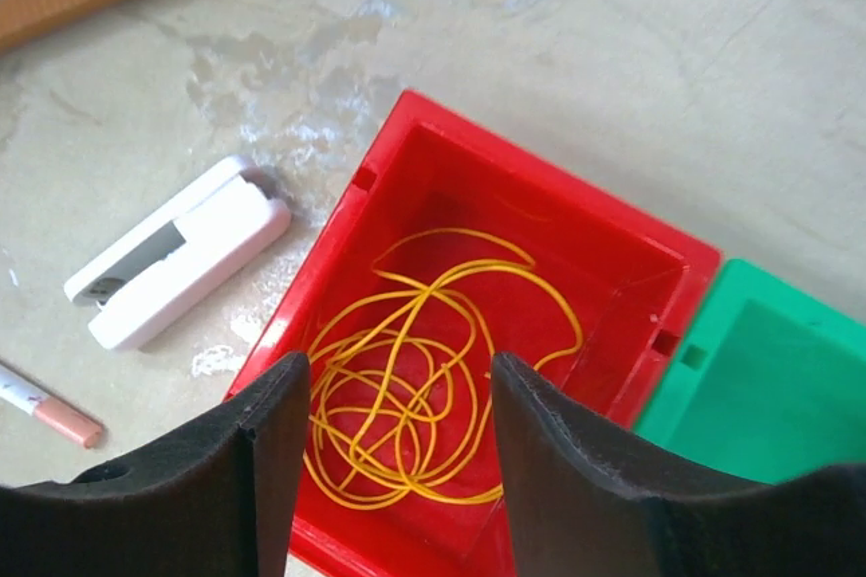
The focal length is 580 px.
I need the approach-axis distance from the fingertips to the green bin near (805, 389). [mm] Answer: 38
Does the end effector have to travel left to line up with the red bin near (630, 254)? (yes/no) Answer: no
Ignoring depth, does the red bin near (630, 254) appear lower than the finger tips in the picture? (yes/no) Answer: no
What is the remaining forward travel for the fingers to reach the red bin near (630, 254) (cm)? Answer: 6.0
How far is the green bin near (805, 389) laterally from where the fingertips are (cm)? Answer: right: 16.5
